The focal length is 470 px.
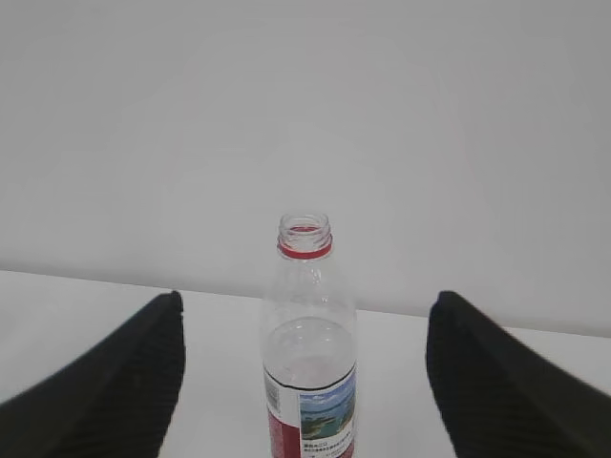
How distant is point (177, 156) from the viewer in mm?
510

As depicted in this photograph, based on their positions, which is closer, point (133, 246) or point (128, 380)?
point (128, 380)

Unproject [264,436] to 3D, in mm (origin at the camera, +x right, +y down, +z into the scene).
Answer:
(-36, 190, 399)

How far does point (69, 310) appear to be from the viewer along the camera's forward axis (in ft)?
1.807

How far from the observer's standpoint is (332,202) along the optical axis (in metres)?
0.500

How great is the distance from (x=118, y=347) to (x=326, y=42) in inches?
14.97

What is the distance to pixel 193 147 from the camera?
50.1 centimetres

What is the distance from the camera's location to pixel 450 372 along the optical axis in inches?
4.02

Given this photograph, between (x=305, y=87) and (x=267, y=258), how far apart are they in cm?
21.0

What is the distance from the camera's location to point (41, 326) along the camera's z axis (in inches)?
20.84

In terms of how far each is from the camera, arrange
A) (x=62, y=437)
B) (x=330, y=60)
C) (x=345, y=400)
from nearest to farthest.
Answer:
(x=62, y=437)
(x=345, y=400)
(x=330, y=60)

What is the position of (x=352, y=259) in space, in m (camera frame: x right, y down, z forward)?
(0.051, 0.054, 0.531)

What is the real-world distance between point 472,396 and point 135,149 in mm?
490

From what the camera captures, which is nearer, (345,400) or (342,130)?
(345,400)

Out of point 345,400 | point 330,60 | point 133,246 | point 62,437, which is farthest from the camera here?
point 133,246

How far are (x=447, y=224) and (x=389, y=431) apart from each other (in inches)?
8.17

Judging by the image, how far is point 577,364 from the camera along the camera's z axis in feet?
1.503

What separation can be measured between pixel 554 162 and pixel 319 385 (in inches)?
11.98

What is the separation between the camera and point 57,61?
1.586 feet

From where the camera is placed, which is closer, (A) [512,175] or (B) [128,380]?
(B) [128,380]

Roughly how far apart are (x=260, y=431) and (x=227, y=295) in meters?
0.219

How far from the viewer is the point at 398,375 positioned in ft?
1.488

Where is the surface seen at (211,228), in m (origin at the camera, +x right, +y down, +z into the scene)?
(-0.113, 0.020, 0.551)
